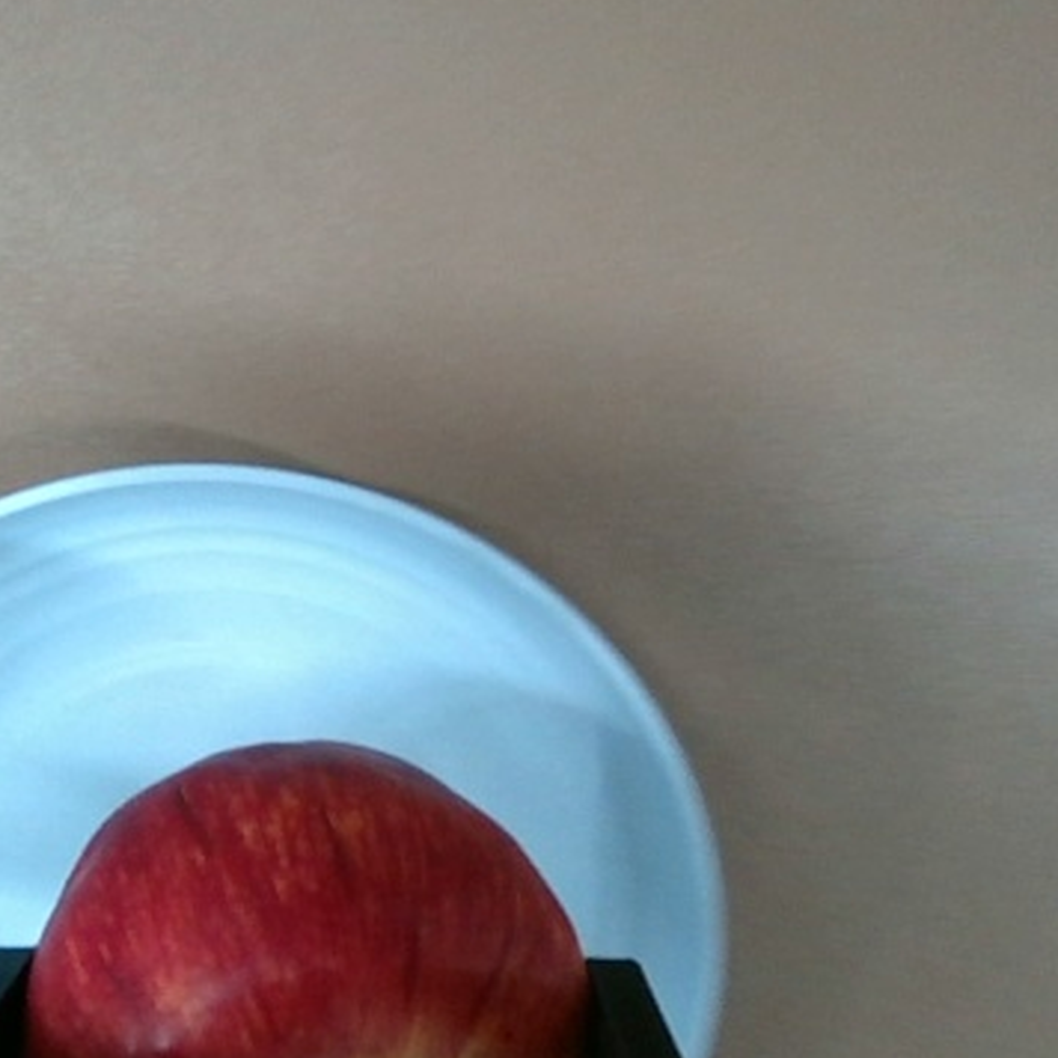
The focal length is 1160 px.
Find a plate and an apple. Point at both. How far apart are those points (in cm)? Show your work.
Plate: at (114, 625), depth ≈ 22.2 cm
Apple: at (304, 1003), depth ≈ 11.8 cm
Offset across the image ≈ 5.7 cm
Depth offset = 22.2 - 11.8 = 10.4 cm
Total distance = sqrt(offset across the image^2 + depth offset^2) = sqrt(5.7^2 + 10.4^2) = 11.9 cm
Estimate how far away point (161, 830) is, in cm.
13.0
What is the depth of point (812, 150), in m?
0.215
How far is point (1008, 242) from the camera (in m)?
0.220
